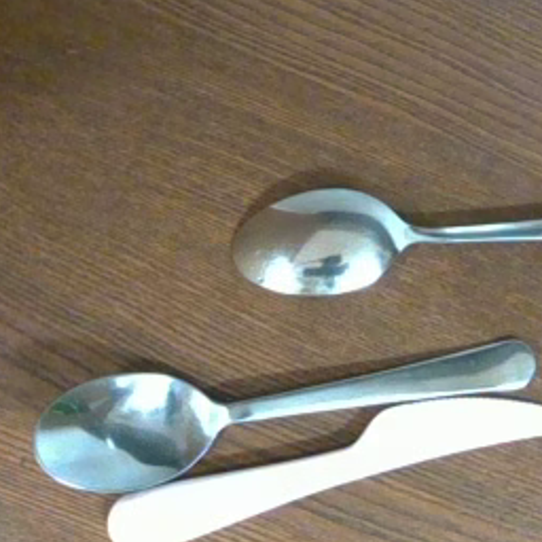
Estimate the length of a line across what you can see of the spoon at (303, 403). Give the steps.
True size ~ 19.1 cm
Endpoints: (35, 448), (534, 365)
Size in pixels = sqrt((534 - 35)**2 + (448 - 365)**2) = 506 px
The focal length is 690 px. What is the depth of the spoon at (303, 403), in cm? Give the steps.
Depth = focal length * true size / size in pixels = 690 * 19.1 / 506 = 26.0 cm
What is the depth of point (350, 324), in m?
0.273
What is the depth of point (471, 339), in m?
0.276
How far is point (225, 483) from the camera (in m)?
0.256
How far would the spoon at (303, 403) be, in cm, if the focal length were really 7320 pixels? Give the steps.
Depth = focal length * true size / size in pixels = 7320 * 19.1 / 506 = 276.3 cm
